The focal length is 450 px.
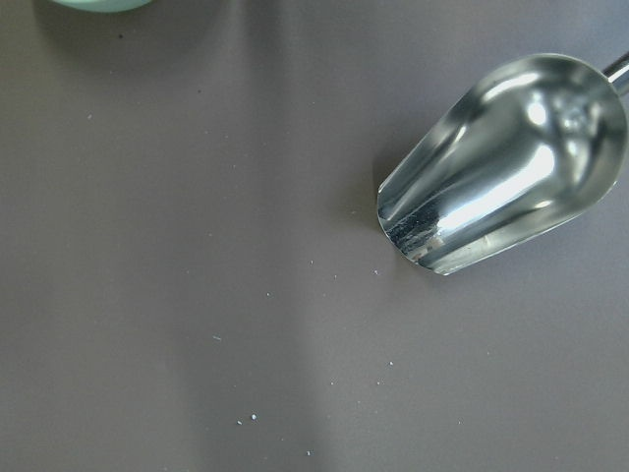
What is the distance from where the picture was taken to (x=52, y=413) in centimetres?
32.4

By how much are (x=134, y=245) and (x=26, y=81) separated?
0.445 ft

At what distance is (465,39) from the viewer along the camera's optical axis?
0.295 metres

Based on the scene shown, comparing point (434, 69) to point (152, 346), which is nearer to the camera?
point (434, 69)

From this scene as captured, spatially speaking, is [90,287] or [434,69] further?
[90,287]

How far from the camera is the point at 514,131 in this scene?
0.269m

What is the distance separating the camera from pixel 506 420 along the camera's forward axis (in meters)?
0.306

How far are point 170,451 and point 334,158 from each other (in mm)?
235

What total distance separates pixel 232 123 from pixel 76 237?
0.443ft

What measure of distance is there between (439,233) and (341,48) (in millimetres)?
137

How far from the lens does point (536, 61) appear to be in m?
0.259

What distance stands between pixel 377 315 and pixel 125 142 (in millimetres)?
209

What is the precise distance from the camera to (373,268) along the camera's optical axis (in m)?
0.306

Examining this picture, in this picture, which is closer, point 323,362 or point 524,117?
point 524,117

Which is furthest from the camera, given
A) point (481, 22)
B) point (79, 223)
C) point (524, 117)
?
point (79, 223)

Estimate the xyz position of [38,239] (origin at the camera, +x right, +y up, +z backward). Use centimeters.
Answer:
(-19.4, -0.3, -31.8)

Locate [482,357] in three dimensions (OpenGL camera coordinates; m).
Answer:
(0.112, -0.083, -0.305)

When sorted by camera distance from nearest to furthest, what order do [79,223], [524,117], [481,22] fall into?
[524,117]
[481,22]
[79,223]

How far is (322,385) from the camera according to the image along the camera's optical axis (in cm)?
31.2

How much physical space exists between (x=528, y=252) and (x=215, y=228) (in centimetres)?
20.9

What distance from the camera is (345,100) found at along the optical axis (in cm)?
30.1

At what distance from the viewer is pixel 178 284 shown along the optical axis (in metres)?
0.314

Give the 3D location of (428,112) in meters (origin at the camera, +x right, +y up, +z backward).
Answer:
(0.074, 0.080, -0.298)
